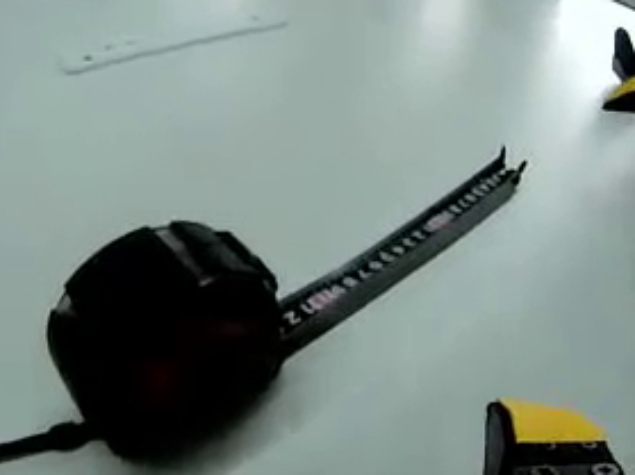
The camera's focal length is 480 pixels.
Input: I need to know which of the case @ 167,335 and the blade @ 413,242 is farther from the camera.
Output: blade
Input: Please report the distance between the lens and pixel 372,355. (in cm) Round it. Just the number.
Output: 24
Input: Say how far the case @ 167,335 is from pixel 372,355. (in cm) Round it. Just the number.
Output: 12
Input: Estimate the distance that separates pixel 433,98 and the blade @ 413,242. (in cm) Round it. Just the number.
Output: 23
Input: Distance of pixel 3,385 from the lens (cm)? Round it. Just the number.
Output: 19
